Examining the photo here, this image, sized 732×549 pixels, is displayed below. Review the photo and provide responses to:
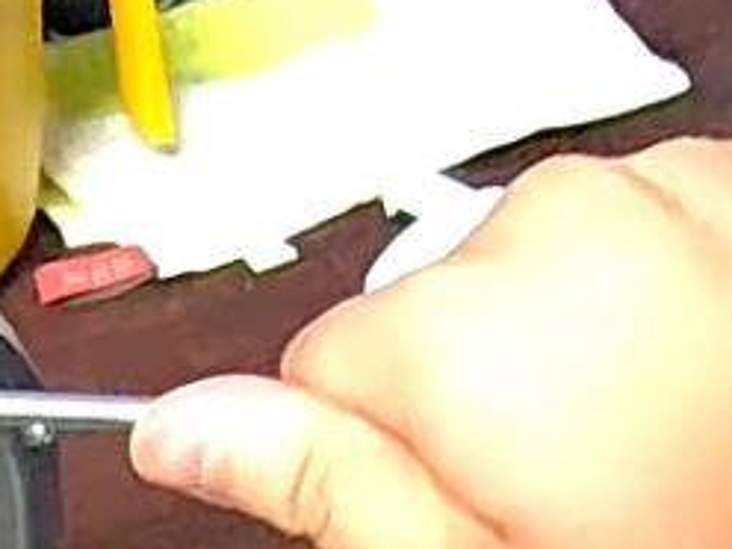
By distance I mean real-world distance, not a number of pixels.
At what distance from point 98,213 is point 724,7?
0.369 metres

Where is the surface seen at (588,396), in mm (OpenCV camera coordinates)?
(26, 14, 196)

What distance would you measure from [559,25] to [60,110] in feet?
0.691

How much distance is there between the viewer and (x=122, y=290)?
55.0cm

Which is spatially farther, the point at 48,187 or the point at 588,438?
the point at 48,187

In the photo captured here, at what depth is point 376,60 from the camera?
0.658m

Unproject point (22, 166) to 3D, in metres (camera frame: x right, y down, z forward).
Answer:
(-0.114, -0.036, 0.551)

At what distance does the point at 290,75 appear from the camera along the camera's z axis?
63.9 cm

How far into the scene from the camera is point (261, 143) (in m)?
0.616

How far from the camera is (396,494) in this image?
0.695ft

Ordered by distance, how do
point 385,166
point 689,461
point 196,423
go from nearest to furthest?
1. point 689,461
2. point 196,423
3. point 385,166

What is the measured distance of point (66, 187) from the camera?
22.93 inches

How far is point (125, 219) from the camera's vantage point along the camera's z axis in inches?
22.41

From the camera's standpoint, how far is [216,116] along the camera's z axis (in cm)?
61.5

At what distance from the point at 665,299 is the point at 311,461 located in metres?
0.050

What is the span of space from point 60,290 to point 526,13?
9.87 inches

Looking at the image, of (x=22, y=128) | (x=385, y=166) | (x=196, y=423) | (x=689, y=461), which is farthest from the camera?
(x=385, y=166)

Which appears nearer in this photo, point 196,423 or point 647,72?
point 196,423

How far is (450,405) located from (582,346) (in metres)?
0.018

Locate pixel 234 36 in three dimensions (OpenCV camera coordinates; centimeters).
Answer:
(-5.1, -9.3, 65.1)

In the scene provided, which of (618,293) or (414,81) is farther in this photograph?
(414,81)

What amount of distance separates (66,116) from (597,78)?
0.215m

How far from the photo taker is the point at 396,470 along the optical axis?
0.212 m
